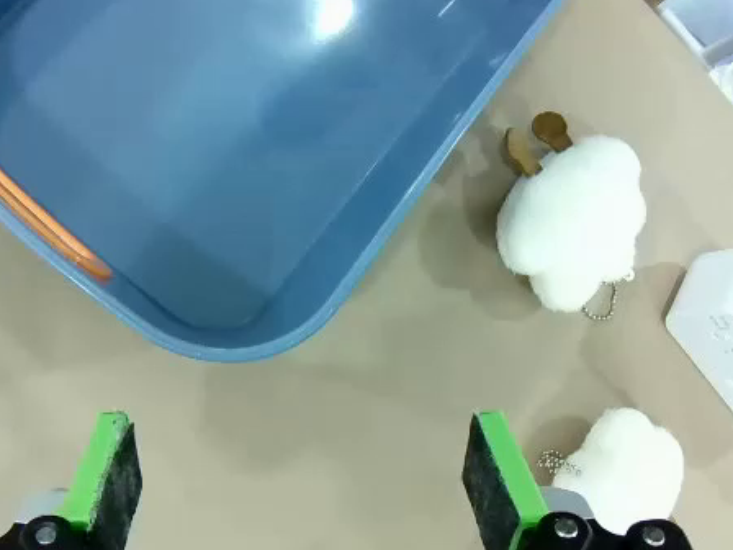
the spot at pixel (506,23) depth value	27cm
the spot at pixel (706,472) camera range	31cm
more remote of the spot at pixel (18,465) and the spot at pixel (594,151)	the spot at pixel (594,151)
